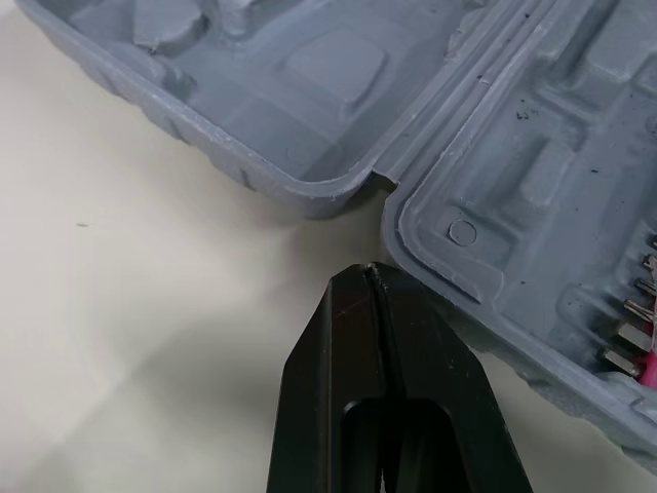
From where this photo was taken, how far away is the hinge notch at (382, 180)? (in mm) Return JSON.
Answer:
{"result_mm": 104}
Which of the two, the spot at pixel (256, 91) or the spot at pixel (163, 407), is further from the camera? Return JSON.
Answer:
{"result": "spot at pixel (256, 91)"}
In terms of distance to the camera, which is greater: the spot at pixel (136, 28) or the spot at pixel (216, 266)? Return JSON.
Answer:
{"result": "spot at pixel (136, 28)"}
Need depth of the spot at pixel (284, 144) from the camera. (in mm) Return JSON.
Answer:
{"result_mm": 122}
